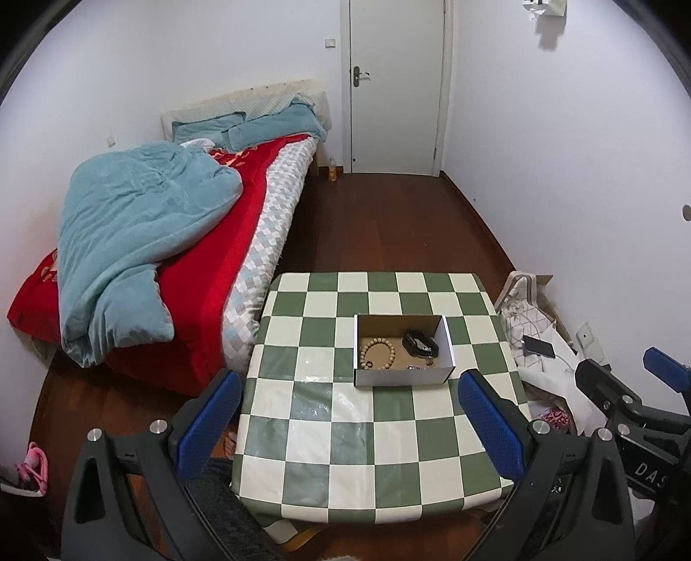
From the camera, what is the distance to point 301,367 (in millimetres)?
515

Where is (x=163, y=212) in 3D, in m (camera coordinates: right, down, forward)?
(-0.604, -0.261, 0.682)

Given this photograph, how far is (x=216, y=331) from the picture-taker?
549 millimetres

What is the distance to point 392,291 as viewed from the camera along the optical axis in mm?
662

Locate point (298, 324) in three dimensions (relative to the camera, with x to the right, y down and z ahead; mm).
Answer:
(-114, 72, 591)

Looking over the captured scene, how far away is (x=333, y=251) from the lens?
4.950 feet

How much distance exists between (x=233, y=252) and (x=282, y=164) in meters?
0.806

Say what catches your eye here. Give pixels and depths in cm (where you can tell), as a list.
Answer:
- wooden bead bracelet (378,354)
- small open cardboard box (404,360): 52.3 cm
- green-and-white checkered cloth (328,423): 43.3 cm

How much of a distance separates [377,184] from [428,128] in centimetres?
74.9

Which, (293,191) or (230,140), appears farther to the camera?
(230,140)

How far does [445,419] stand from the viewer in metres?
0.431

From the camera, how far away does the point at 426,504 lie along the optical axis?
0.320 meters

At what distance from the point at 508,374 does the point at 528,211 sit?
1058 mm

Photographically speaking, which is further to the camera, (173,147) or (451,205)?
(451,205)

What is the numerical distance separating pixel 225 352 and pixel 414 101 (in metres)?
2.380

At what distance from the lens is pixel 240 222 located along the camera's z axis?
2.700 ft

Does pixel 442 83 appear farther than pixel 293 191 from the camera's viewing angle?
Yes

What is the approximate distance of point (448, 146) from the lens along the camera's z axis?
206.1 cm
